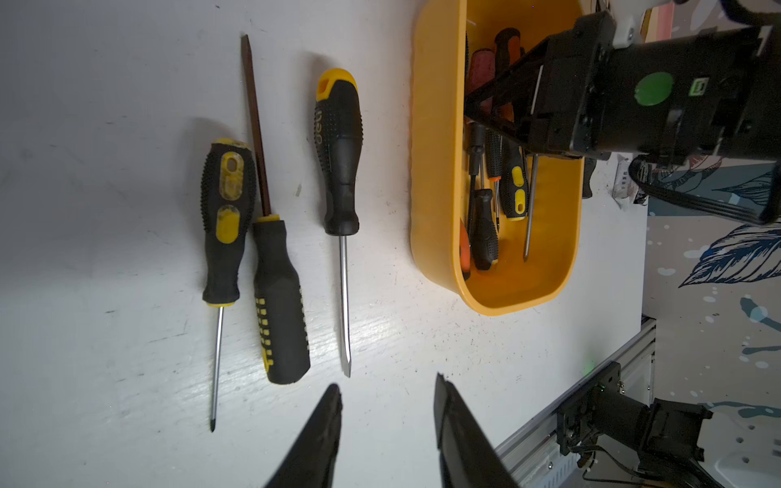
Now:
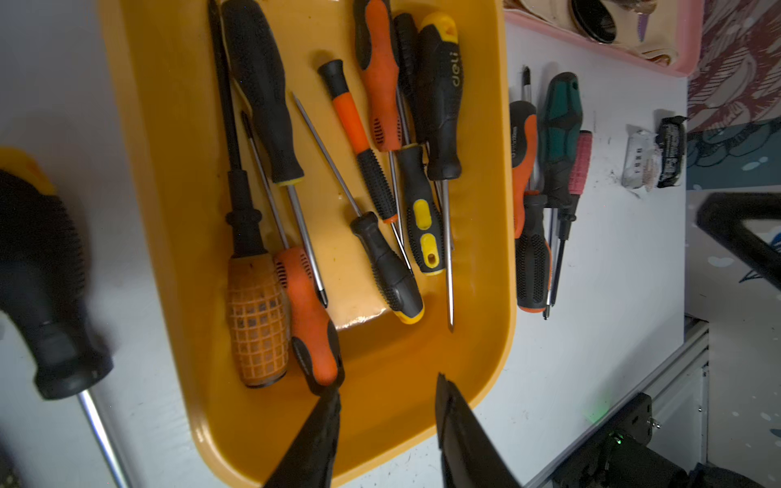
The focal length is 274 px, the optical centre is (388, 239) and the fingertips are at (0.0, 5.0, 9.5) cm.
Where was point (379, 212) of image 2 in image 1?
[490, 173]
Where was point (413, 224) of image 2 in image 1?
[511, 182]
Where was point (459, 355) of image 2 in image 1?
[533, 274]
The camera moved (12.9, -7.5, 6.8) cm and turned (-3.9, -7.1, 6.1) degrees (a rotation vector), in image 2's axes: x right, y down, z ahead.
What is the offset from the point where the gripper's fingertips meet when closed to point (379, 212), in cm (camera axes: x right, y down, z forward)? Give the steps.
Match in image 1: (490, 173)
Lens distortion: small
Corrected for the turn = (490, 173) rotated by (3.9, 7.1, -6.1) degrees = (524, 135)
Disparity in x = 524 - 379 = 145 px
Pixels from centre = 524 - 388 = 136 px
Depth = (focal length * move right - pixels from centre * move ahead) / disparity = (274 * 12.9 - 136 * 6.8) / 145 = (3534.6 - 924.8) / 145 = 2609.8 / 145 = 18.0 cm
Right of the camera: about -0.6 cm
Down from the camera: about -1.6 cm
Offset = (right, down, depth) - fingertips = (-0.6, -1.6, 18.0) - (0.0, 5.0, 9.5) = (-0.6, -6.6, 8.5) cm
If I closed now, would that point be between the fingertips? no
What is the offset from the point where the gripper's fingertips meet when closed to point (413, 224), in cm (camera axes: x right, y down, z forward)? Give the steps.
Match in image 1: (511, 182)
Lens distortion: small
Corrected for the turn = (511, 182) rotated by (3.9, 7.1, -6.1) degrees = (549, 142)
Disparity in x = 549 - 413 = 136 px
Pixels from centre = 549 - 388 = 161 px
Depth = (focal length * move right - pixels from centre * move ahead) / disparity = (274 * 12.9 - 161 * 6.8) / 136 = (3534.6 - 1094.8) / 136 = 2439.8 / 136 = 17.9 cm
Right of the camera = (x - centre x) * depth / focal length = (413 - 388) * 17.9 / 274 = 1.6 cm
Down from the camera = (y - centre y) * depth / focal length = (224 - 239) * 17.9 / 274 = -1.0 cm
Offset = (right, down, depth) - fingertips = (1.6, -1.0, 17.9) - (0.0, 5.0, 9.5) = (1.6, -6.0, 8.4) cm
If I closed now, would that point be between the fingertips? no
